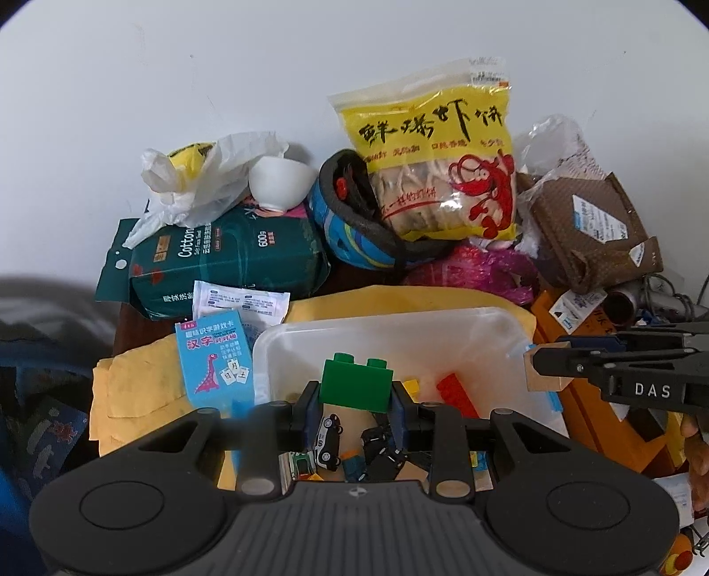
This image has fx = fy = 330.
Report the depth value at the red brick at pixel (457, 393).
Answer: 0.394 m.
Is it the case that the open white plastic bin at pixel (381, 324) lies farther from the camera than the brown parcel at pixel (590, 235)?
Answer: No.
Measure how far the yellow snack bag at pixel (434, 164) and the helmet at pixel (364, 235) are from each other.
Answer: 0.146 m.
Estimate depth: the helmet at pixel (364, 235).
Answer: 0.418 m.
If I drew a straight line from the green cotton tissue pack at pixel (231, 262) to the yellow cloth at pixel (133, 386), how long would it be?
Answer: 0.195 m.
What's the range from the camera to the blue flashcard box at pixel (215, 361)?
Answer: 0.326 m.
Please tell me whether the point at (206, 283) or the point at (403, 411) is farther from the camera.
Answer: The point at (206, 283).
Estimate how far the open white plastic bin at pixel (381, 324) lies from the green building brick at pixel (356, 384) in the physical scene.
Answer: 0.163 m.
